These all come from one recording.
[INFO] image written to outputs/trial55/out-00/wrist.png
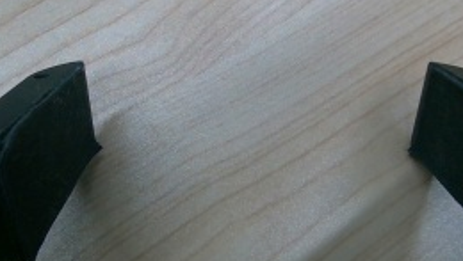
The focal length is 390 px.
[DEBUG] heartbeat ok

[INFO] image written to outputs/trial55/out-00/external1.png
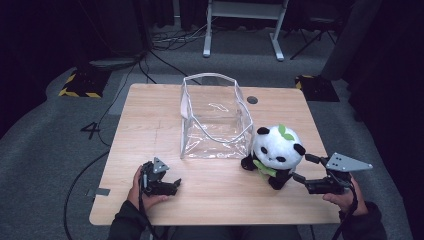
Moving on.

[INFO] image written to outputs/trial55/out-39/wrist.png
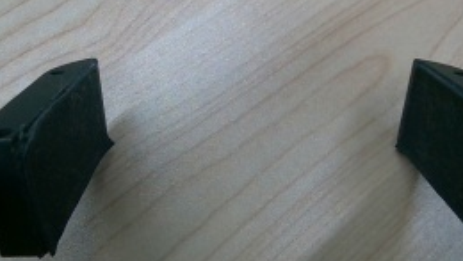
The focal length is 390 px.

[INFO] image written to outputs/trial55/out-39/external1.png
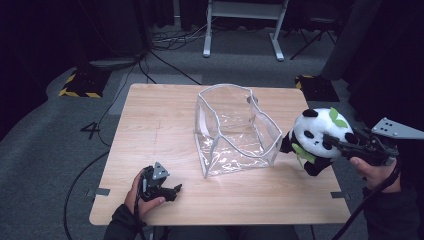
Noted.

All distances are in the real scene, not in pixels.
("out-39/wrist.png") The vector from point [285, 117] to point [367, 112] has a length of 2.3 centimetres.
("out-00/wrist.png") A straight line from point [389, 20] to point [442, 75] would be 4.3 centimetres long.
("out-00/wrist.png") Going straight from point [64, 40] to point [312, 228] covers 8.5 centimetres.
